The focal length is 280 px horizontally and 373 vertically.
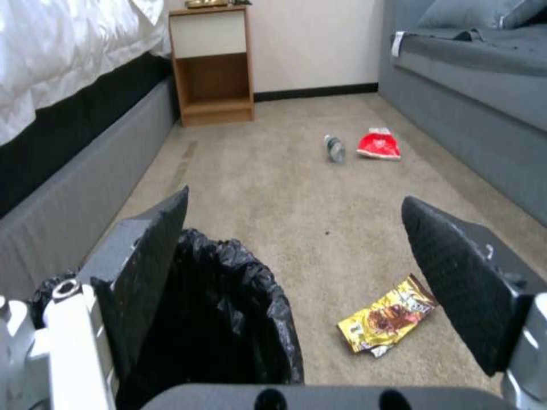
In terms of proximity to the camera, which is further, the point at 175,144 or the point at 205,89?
the point at 205,89

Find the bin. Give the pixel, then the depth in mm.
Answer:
(240, 308), 285 mm

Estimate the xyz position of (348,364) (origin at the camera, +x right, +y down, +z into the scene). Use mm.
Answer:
(134, 212, 498)

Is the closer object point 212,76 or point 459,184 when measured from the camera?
point 459,184

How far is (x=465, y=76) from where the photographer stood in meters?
0.97

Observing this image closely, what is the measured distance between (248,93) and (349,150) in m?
0.81

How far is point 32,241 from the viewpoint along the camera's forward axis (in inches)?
21.63

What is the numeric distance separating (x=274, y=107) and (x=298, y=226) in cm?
105.7

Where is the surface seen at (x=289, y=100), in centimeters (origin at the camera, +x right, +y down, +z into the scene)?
(10.3, -52.2, 182.4)

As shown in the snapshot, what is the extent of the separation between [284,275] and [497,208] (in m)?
0.66

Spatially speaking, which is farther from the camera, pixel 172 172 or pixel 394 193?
pixel 172 172

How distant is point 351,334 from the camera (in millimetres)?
524

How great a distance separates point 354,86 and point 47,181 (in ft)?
5.60

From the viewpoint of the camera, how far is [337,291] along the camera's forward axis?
62.3cm

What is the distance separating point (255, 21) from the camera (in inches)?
66.02

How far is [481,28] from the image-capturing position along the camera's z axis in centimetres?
115.3

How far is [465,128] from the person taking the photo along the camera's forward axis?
3.331ft

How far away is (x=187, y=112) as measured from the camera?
1.53 m
